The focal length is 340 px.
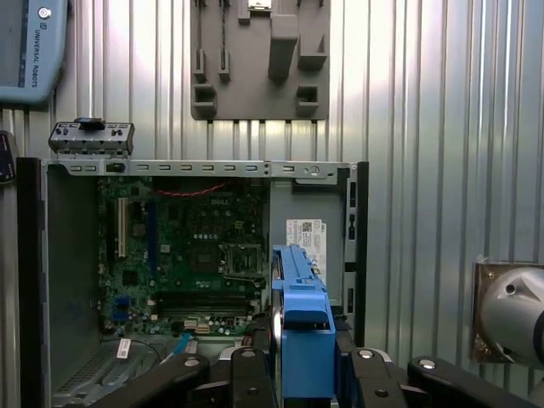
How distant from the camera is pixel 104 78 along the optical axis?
50.5 cm

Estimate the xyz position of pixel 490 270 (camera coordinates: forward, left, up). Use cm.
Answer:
(51.9, -34.1, -9.7)

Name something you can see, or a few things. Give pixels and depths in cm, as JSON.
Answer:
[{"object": "disk", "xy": [303, 323], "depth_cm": 13.4}]

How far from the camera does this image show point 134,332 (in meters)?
0.500

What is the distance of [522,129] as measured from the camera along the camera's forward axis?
521 millimetres

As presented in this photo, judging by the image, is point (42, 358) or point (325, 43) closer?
point (42, 358)

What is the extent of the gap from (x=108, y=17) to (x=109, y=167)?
0.306 m

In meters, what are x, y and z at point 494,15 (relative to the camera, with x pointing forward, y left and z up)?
(0.516, -0.345, 0.298)

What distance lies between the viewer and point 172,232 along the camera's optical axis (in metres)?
0.496

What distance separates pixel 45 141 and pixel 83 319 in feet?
0.892

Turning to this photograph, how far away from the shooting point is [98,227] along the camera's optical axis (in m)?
0.493

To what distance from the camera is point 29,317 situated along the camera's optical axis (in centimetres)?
34.2

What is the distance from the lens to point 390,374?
107mm

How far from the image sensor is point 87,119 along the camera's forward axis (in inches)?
14.71

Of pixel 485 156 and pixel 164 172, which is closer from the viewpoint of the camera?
pixel 164 172

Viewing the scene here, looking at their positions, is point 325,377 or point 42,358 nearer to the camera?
point 325,377

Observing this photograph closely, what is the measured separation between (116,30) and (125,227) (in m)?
0.298

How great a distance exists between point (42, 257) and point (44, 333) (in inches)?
3.17
